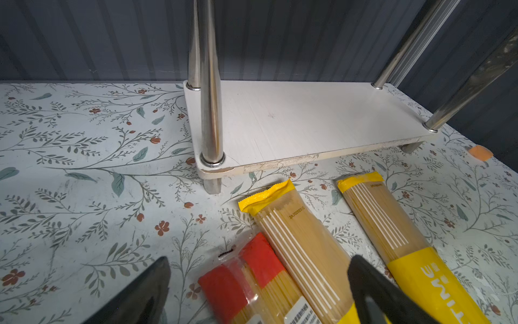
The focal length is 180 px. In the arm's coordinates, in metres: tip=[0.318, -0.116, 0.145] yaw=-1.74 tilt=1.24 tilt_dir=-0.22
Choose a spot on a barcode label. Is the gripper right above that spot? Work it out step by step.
Barcode label: pixel (301, 314)
Where the gripper would land: (239, 303)
Error right in the image ~ 0.060 m
Error up in the image ~ -0.007 m
Image right, in the arm's axes = (cos(yaw), sin(yaw)) = (cos(-1.74), sin(-1.74)) = (-0.168, -0.986)
Image up, in the arm's axes = (-sin(yaw), cos(yaw)) = (0.986, -0.168)
Move = error right * image right + error up * image up = 0.060 * (-0.168, -0.986) + (-0.007) * (0.986, -0.168) = (-0.017, -0.058) m
New position = tip + move = (0.318, -0.116) + (-0.017, -0.058) = (0.301, -0.174) m
Distance to move = sqrt((-0.017)**2 + (-0.058)**2) = 0.060 m
Lined up (within 0.02 m)? 0.060 >= 0.02, so no
